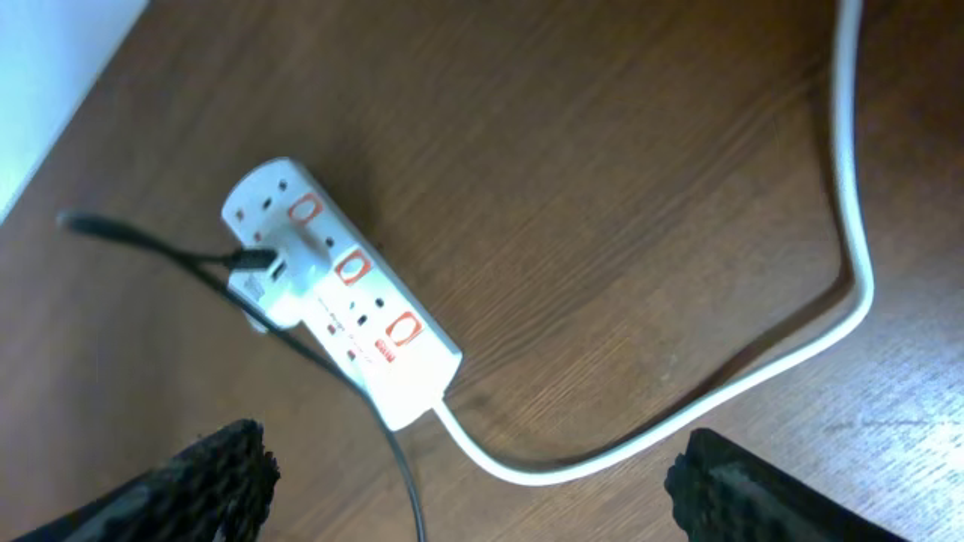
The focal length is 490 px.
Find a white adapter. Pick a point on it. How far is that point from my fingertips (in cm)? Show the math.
Where the fingertips would meet: at (476, 448), depth ≈ 9.5 cm
White adapter: at (329, 286), depth ≈ 32.7 cm
Forward = object depth − fingertip depth = 32.7 − 9.5 = 23.2 cm
Right of the fingertips ≈ -9.9 cm
Down from the fingertips ≈ -2.3 cm
Straight-line distance = √(forward² + right² + down²) = √(23.2² + (-9.9)² + (-2.3)²) = 25.3 cm
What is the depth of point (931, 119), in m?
0.262
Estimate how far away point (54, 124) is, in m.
0.424
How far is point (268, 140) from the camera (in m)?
0.373
